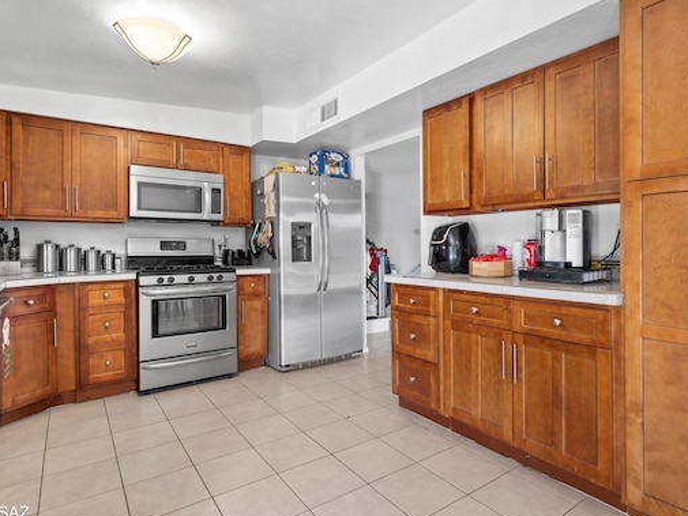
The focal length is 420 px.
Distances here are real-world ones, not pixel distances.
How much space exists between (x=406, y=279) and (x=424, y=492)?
50.8 inches

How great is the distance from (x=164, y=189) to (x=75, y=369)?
1650mm

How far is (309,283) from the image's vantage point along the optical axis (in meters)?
4.03

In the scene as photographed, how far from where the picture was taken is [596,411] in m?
1.88

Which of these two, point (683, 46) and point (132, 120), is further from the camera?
point (132, 120)

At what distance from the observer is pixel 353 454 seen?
2.35 meters

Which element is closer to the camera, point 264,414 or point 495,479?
point 495,479

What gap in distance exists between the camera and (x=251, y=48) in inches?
110

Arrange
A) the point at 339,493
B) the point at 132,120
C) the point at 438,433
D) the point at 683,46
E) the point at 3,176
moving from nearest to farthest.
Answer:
the point at 683,46 < the point at 339,493 < the point at 438,433 < the point at 3,176 < the point at 132,120

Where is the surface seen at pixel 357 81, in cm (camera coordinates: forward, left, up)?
(325, -11, 140)

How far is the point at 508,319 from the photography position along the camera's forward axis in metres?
2.23

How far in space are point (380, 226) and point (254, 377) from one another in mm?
3515

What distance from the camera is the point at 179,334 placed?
3523mm

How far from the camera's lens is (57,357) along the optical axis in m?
3.13

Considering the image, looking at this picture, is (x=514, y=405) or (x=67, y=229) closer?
(x=514, y=405)

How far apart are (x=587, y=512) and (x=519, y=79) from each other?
2.26 metres

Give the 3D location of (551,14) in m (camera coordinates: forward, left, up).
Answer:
(1.91, -0.96, 1.14)

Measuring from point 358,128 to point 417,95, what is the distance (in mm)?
902

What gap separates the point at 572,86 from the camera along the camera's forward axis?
2217mm

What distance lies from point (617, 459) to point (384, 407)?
4.95 ft

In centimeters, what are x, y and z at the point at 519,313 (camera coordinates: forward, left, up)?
(217, -91, -29)

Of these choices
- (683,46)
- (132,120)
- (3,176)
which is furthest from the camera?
(132,120)

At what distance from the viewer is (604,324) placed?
1846 millimetres
